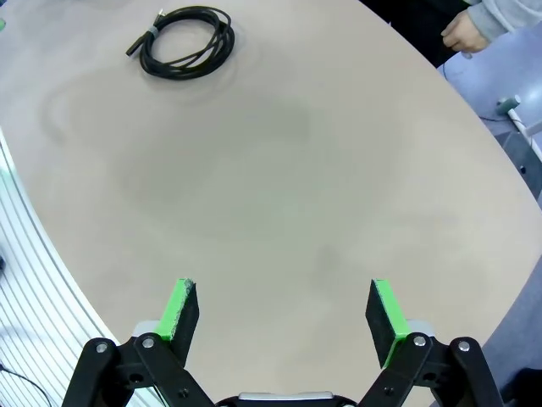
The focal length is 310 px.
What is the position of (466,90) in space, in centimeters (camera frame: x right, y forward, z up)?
(109.4, 139.6, 67.7)

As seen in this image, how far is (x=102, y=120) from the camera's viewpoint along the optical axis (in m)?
0.37

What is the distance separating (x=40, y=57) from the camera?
385 millimetres

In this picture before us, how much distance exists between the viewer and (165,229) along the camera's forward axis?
352 millimetres

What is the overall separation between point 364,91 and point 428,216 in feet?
0.61

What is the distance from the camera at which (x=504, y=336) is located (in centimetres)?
117.3

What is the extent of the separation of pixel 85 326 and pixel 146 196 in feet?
0.76

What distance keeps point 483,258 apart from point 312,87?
0.34 meters

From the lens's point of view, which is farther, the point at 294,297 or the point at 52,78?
the point at 52,78

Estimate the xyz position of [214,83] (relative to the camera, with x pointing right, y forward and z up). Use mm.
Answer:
(-77, 380, 168)

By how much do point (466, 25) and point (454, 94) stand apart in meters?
0.23

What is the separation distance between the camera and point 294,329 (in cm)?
34.0

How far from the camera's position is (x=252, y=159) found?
1.202 feet

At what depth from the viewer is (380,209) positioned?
362 mm

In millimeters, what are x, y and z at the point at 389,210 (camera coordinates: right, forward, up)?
(144, 362, -1)

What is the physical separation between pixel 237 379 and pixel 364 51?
18.72 inches

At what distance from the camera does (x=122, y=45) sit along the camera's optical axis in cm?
38.8

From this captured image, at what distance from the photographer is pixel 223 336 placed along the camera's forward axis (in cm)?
33.6

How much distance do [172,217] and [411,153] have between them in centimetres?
31.5

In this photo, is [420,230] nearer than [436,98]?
Yes
